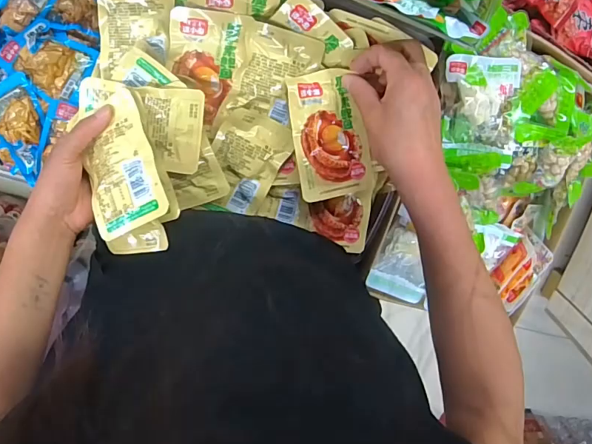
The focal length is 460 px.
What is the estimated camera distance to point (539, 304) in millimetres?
1552

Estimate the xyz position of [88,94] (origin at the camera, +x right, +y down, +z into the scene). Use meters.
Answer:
(-0.183, -0.116, 0.365)

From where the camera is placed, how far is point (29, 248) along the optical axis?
33.7cm

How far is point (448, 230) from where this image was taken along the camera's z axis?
341mm

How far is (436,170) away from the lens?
0.346 metres

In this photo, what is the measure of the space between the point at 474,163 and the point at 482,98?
6.8 centimetres

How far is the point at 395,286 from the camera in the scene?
0.515 metres

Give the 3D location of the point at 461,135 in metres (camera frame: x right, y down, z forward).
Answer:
(0.173, -0.087, 0.441)

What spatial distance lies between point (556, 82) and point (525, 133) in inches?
2.57

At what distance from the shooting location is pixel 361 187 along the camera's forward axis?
43.3 cm

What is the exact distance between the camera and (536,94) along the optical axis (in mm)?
405

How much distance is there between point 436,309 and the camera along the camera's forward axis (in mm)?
370

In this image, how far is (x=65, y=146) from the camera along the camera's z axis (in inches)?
13.67

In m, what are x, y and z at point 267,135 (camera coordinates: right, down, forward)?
(-0.025, -0.079, 0.415)
